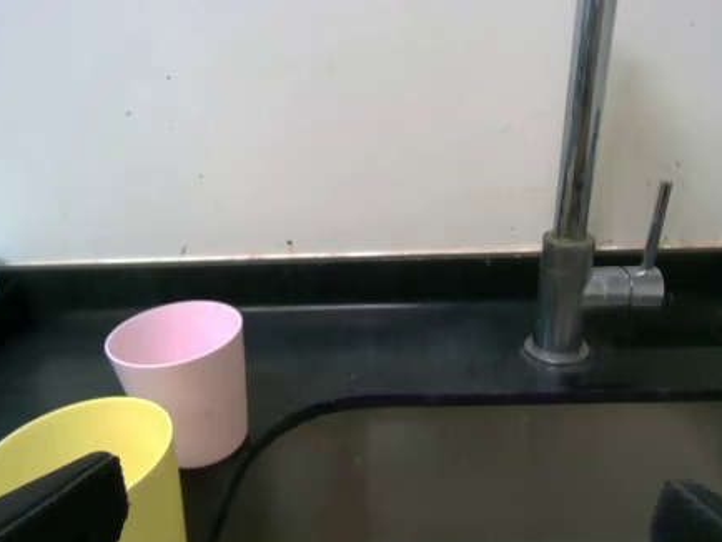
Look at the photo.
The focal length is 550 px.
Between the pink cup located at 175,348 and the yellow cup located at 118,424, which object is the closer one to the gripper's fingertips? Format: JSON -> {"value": "yellow cup"}
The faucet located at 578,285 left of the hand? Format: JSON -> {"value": false}
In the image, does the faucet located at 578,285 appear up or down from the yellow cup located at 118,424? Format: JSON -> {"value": "up"}
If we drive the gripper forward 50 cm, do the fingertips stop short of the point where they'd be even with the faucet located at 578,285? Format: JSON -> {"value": false}
